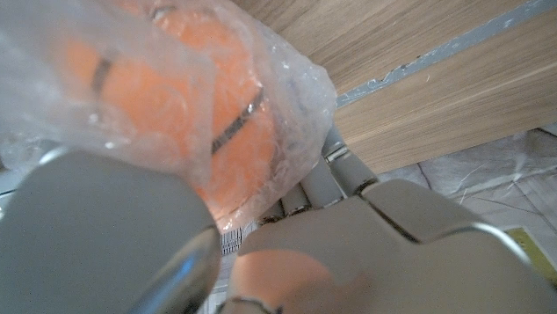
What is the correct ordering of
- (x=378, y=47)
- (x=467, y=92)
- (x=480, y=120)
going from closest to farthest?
(x=378, y=47)
(x=467, y=92)
(x=480, y=120)

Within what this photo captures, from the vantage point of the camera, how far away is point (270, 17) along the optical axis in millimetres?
151

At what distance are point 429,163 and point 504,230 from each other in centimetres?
13.7

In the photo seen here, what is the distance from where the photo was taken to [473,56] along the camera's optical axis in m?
0.200

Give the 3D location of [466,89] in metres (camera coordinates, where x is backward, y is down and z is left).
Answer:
(-0.238, -0.073, -0.221)

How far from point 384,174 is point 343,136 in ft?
0.635

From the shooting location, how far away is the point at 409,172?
405mm

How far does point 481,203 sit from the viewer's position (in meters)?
0.322

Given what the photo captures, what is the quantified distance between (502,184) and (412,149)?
0.136 meters

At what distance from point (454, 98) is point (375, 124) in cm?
9.1

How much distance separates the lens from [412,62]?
0.651 ft

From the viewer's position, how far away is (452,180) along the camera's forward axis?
36.0 cm

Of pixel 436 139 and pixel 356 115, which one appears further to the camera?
pixel 436 139

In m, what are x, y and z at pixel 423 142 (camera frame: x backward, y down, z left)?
(-0.336, -0.021, -0.243)

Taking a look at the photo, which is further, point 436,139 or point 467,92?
point 436,139

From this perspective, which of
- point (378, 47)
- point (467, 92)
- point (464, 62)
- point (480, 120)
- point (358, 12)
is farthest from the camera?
point (480, 120)

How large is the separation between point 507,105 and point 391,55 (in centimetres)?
21.6

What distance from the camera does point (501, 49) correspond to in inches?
7.74

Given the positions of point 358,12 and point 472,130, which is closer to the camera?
point 358,12

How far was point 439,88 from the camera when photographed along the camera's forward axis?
0.763 feet

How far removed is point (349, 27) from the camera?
164 mm

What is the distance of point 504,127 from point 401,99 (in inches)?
8.67

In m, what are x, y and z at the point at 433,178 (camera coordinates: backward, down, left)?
(-0.377, 0.039, -0.294)
